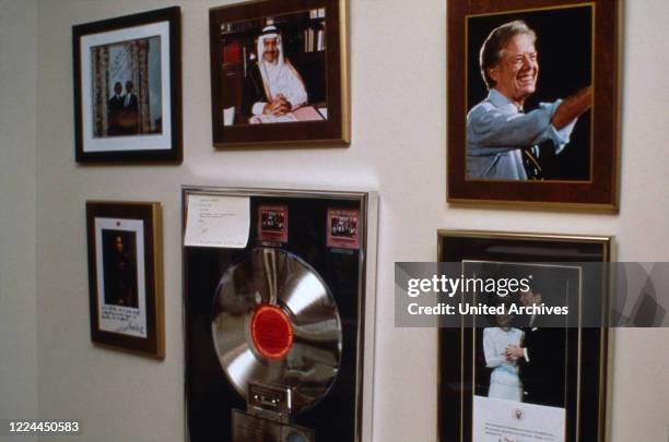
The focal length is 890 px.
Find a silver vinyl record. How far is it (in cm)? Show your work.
Location: (277, 326)
Opposite edges: (248, 257), (312, 403)
Size in pixels = √((312 - 248)² + (403 - 257)²) = 159 px
Real size ≈ 28.9 cm
Distance from the camera = focal length × real size / size in pixels = 890 × 28.9 / 159 = 161.8 cm
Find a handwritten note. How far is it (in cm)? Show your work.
Location: (218, 222)
Opposite edges: (186, 223), (249, 221)
Size in pixels = √((249 - 186)² + (223 - 221)²) = 63 px
Real size ≈ 11.9 cm
Distance from the camera = focal length × real size / size in pixels = 890 × 11.9 / 63 = 168.1 cm
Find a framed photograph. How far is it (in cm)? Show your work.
Location: (126, 276)
Opposite edges: (119, 202), (132, 351)
Size in pixels = √((132 - 119)² + (351 - 202)²) = 150 px
Real size ≈ 30.5 cm
Distance from the camera = focal length × real size / size in pixels = 890 × 30.5 / 150 = 181.0 cm
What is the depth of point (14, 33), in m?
1.884
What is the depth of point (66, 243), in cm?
190.5
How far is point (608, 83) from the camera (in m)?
1.364
